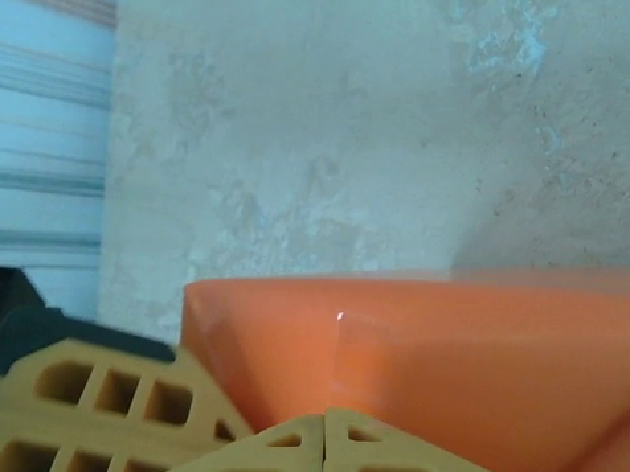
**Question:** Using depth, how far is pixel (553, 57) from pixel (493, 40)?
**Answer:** 3.5 cm

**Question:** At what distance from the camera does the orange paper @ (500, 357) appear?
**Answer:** 8.0 cm

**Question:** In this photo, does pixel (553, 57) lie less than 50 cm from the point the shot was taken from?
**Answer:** yes

